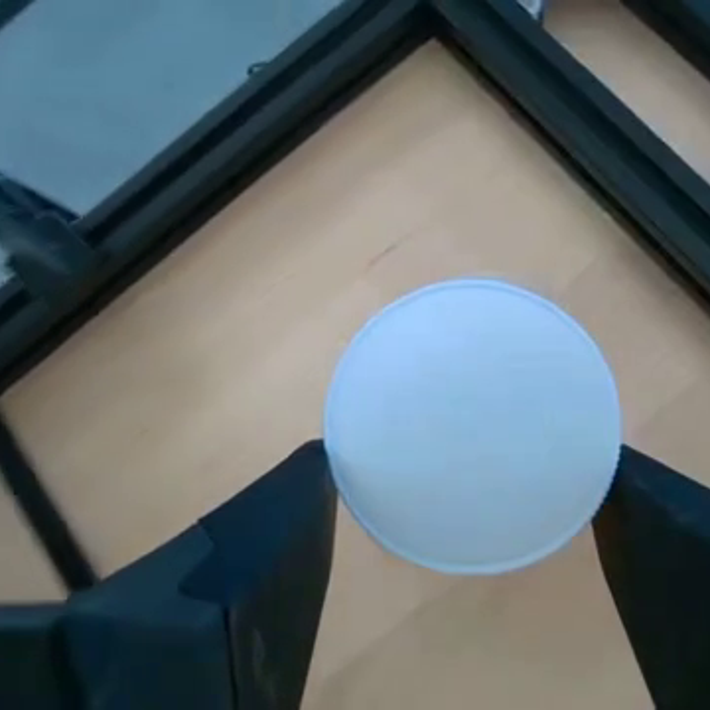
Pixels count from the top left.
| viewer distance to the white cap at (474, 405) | 9 cm |
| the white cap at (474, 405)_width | 4 cm |
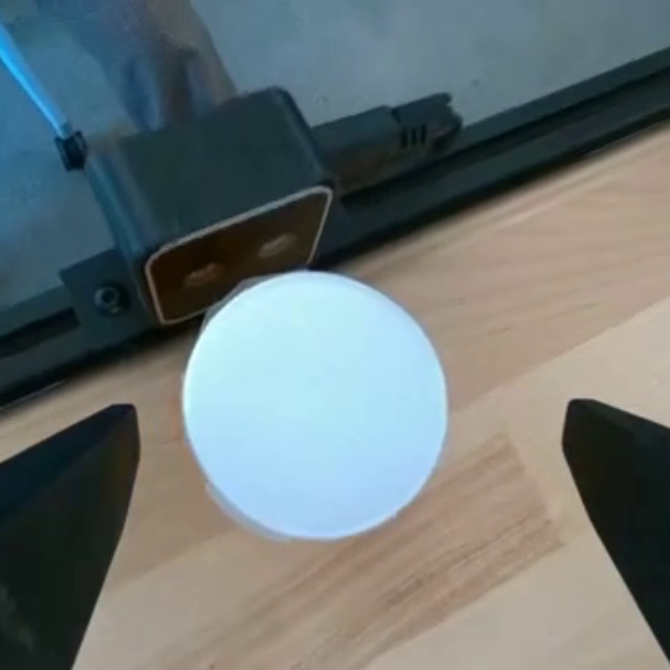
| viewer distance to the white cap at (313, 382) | 11 cm |
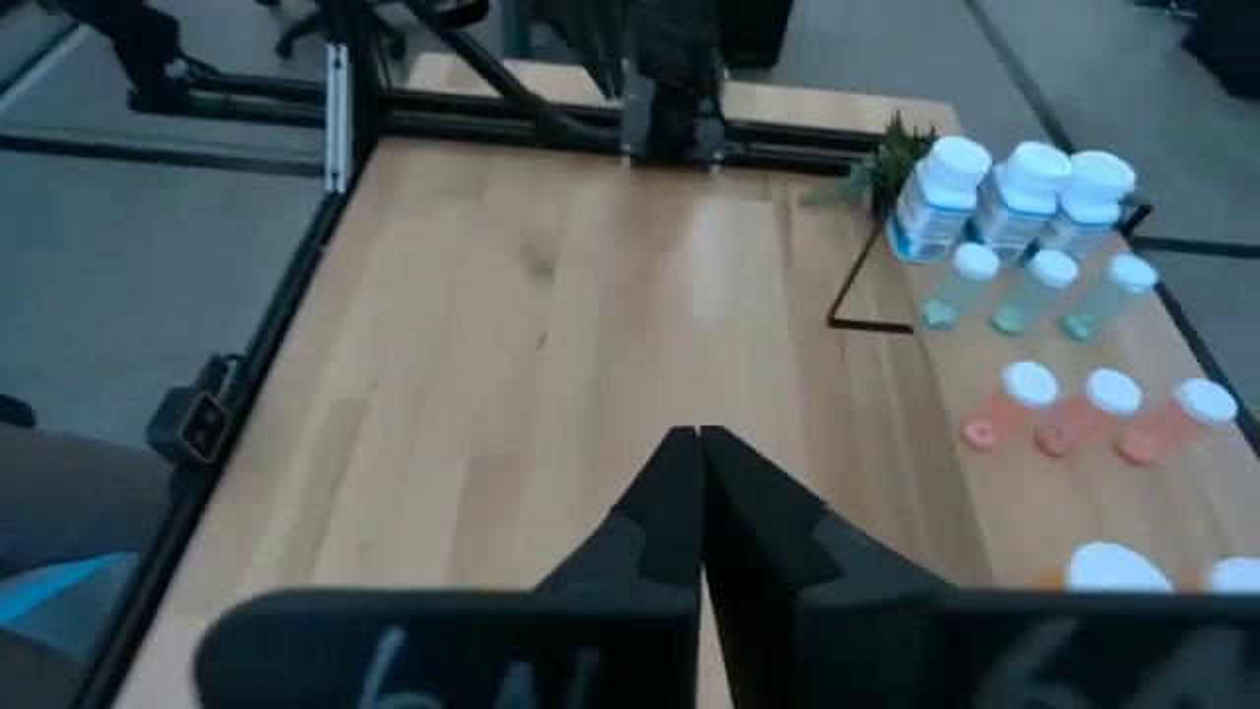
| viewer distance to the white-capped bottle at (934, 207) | 45 cm |
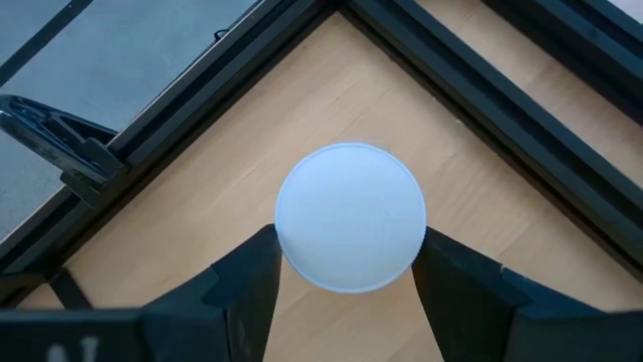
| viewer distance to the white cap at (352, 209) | 9 cm |
